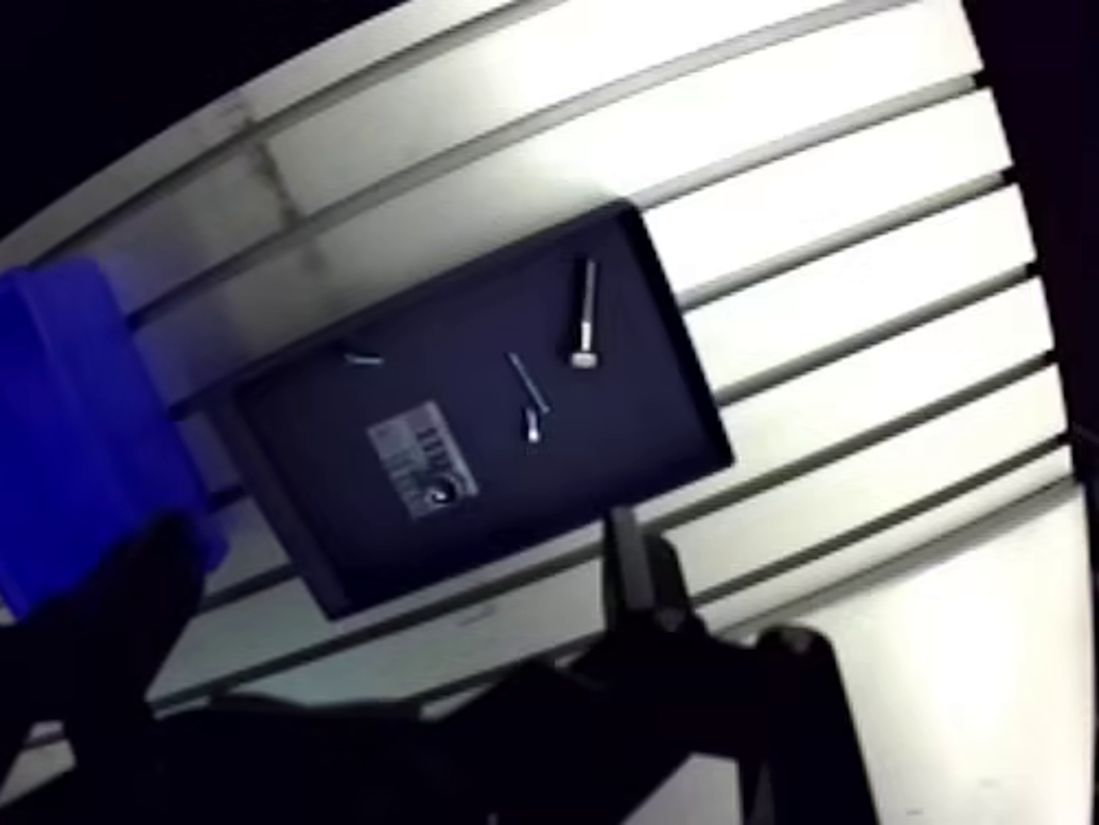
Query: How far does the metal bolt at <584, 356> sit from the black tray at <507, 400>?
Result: Roughly 4 centimeters
